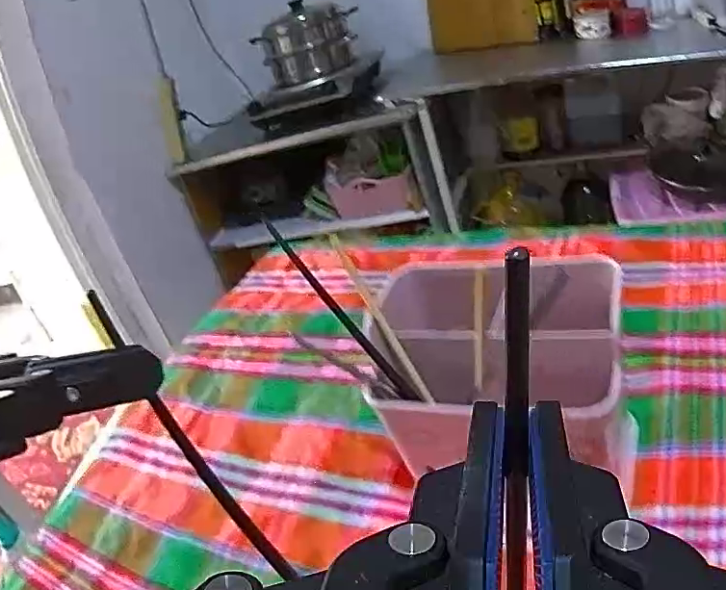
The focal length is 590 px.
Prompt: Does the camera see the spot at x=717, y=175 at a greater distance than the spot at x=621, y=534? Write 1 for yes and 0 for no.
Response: 1

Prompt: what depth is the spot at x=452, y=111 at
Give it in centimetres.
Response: approximately 156.1 centimeters

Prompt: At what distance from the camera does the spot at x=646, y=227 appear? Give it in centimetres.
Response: approximately 59.5 centimeters

